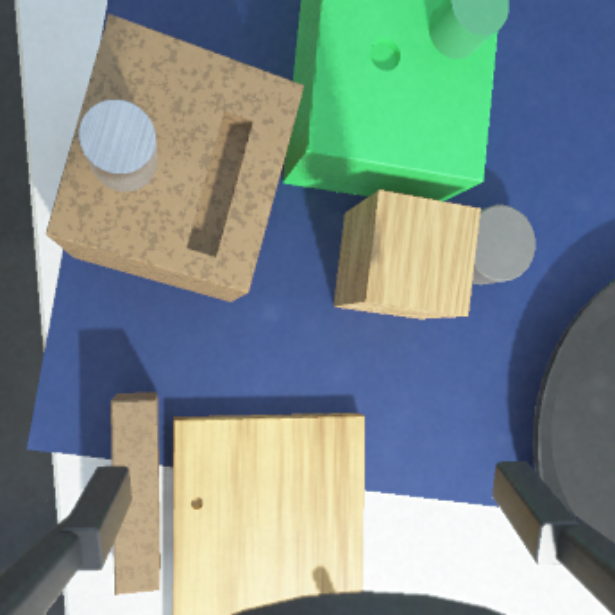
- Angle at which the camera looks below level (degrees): 76
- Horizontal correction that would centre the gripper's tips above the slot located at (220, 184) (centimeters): 9.9
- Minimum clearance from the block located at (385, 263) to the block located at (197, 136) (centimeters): 4.1
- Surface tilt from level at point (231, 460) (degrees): 0
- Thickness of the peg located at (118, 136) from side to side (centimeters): 2.2
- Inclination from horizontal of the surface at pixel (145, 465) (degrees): 1
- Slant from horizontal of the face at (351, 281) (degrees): 90
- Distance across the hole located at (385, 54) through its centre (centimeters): 1.3
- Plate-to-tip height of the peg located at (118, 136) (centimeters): 2.2
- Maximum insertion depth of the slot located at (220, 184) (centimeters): 0.9
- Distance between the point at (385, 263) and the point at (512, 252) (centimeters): 7.7
